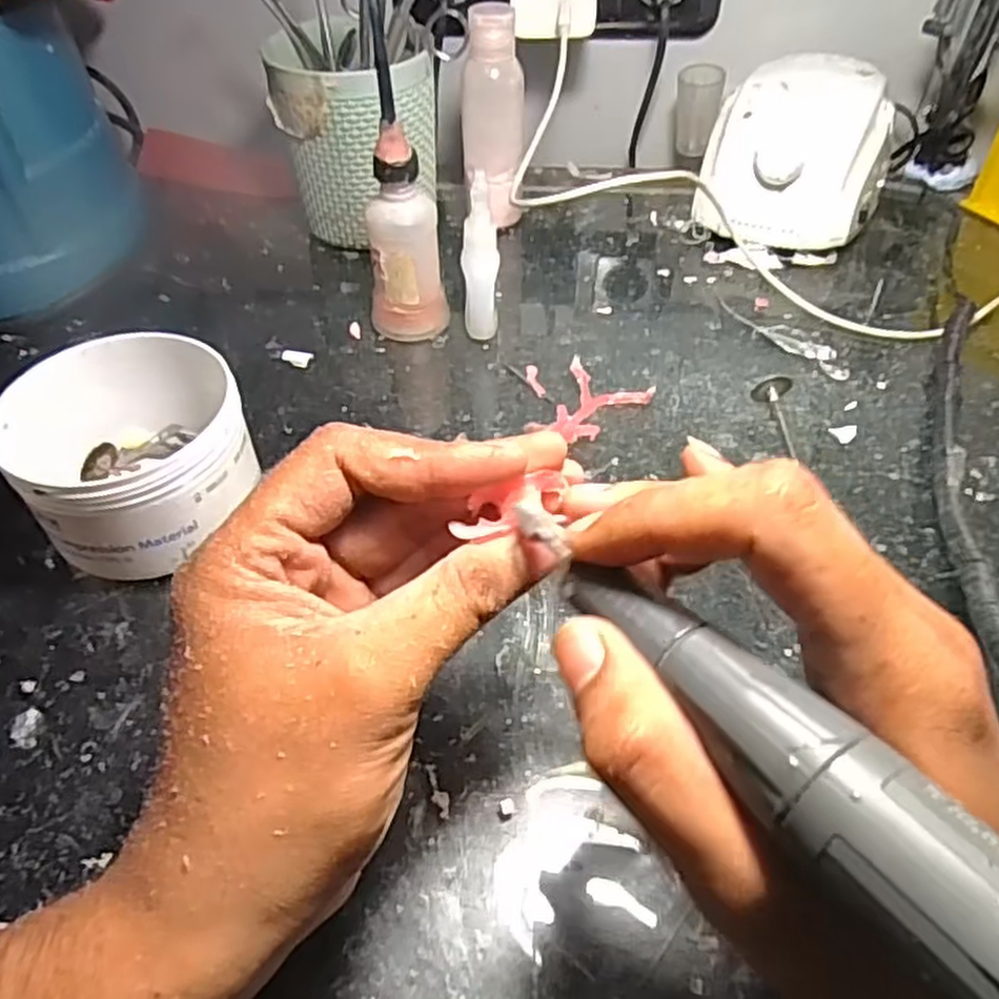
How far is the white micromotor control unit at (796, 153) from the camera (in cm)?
50.6
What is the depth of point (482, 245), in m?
0.407
